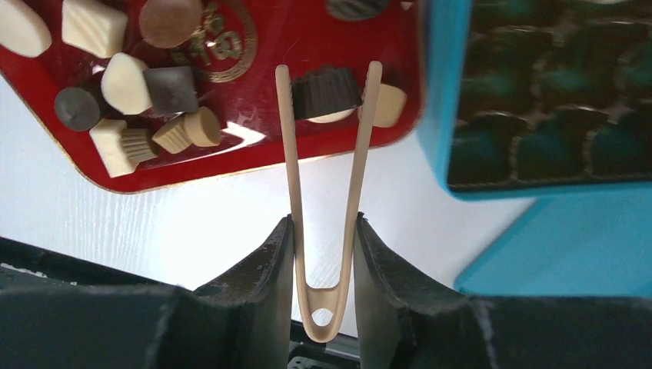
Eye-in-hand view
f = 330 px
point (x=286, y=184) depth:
26.0 centimeters
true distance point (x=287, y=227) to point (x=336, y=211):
15.2 centimeters
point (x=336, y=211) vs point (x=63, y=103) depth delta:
7.7 centimeters
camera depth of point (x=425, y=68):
19.0 centimeters
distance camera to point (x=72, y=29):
17.8 centimeters
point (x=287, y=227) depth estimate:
12.5 centimeters
